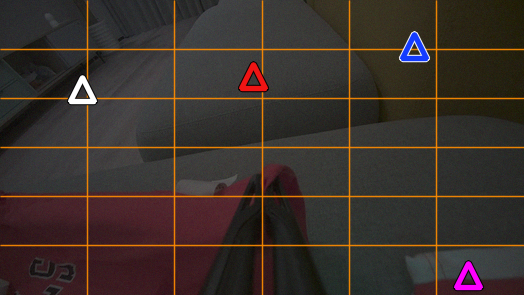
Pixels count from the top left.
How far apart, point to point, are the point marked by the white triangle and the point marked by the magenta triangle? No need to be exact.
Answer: 272 centimetres.
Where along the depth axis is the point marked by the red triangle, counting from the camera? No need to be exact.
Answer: 43 centimetres.
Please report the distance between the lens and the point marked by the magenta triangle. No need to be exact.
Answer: 10 centimetres.
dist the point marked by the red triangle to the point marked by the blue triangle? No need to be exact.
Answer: 29 centimetres.
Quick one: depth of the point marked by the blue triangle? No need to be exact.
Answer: 31 centimetres.
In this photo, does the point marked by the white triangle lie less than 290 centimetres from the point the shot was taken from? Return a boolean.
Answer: True
